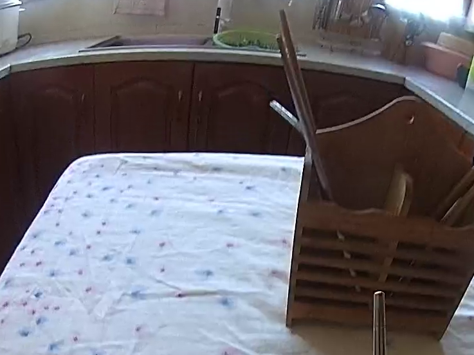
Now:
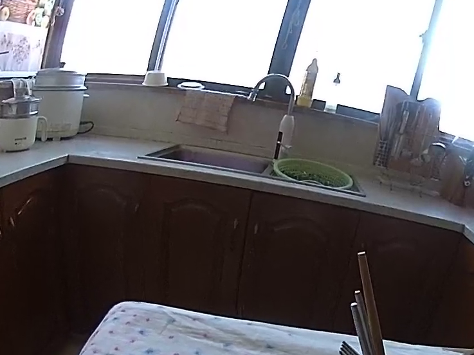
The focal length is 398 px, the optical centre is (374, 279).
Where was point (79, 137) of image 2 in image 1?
[18, 50]
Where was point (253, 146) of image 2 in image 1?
[193, 26]
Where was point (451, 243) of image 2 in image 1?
[393, 95]
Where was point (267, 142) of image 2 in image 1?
[206, 19]
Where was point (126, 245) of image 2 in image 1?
[74, 138]
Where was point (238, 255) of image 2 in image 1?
[184, 125]
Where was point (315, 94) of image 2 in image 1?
out of view
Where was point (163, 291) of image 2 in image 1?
hidden
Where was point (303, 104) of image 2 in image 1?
out of view
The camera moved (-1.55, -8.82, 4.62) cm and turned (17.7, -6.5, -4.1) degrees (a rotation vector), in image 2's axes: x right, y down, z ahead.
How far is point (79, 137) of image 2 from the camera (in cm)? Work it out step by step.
In image 1: (18, 50)
Lens distortion: too large to triangulate
Depth by eye ≈ 130.9 cm
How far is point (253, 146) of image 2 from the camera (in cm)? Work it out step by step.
In image 1: (193, 26)
Lens distortion: too large to triangulate
Depth by eye ≈ 161.3 cm
